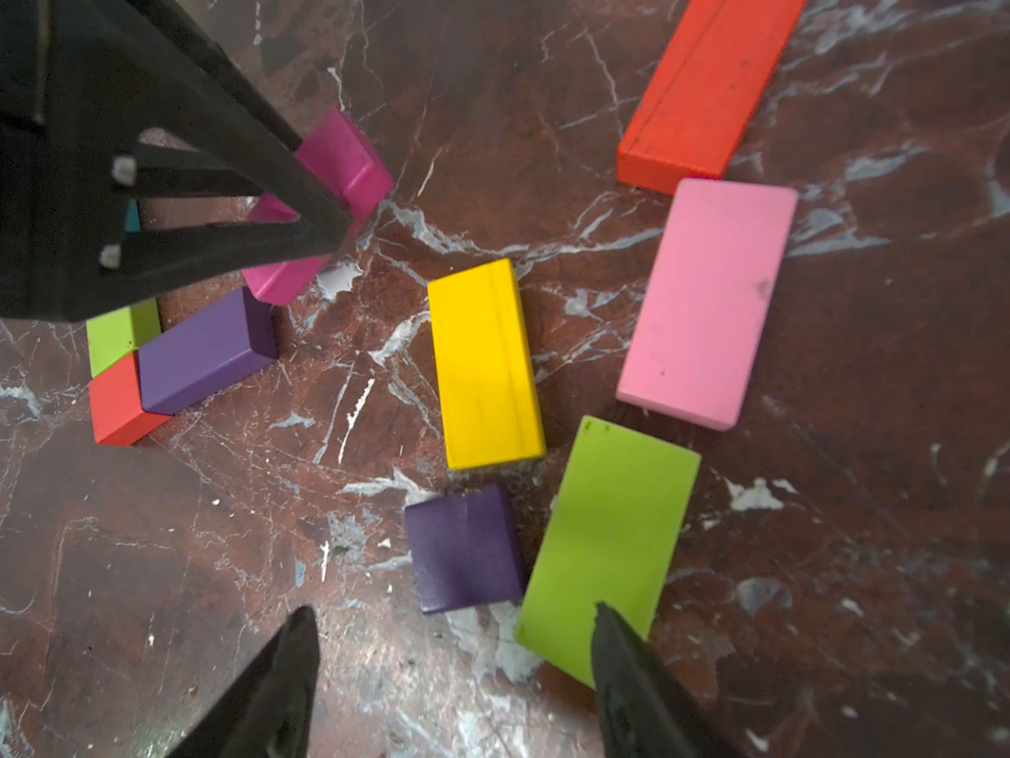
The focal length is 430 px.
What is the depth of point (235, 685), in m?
0.072
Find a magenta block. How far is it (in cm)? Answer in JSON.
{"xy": [336, 153], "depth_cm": 13.8}
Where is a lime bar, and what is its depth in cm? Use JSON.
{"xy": [627, 480], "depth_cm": 11.2}
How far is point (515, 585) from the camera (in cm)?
11.7
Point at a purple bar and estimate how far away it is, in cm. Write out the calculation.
Position in the image: (219, 345)
Edge pixels: (140, 385), (271, 318)
Apparent span = sqrt((271 - 140)^2 + (385 - 318)^2) = 147 px
Real span: about 6.3 cm
Depth = focal length * real span / apparent span = 430 * 6.3 / 147 = 18.4 cm
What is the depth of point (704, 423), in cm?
11.3
